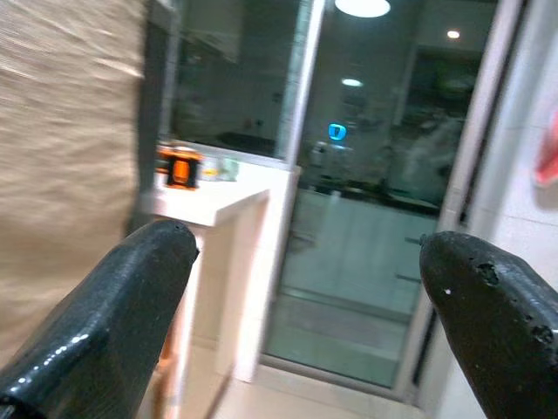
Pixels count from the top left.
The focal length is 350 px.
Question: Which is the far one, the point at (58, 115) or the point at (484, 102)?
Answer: the point at (484, 102)

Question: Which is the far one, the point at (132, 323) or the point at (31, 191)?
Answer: the point at (31, 191)

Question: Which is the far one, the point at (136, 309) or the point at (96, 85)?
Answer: the point at (96, 85)

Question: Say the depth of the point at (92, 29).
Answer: 37.8 cm

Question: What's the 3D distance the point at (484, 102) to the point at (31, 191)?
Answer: 120.0 cm

